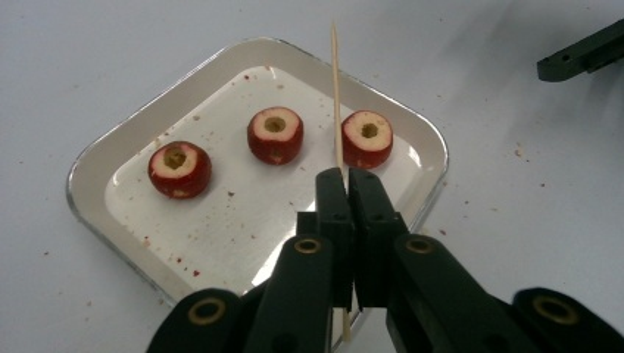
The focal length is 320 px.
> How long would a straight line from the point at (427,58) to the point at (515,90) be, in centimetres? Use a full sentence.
The actual distance between the point at (427,58) and the point at (515,90) is close to 6.5 cm.
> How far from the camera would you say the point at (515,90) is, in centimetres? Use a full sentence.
Seen from the camera, the point at (515,90) lies at a depth of 22.1 cm.
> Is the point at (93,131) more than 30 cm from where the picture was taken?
no
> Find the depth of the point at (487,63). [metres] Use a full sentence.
From the viewpoint of this photo, the point at (487,63) is 0.234 m away.
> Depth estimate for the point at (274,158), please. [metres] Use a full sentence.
The point at (274,158) is at a depth of 0.167 m.
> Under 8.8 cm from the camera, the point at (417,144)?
no
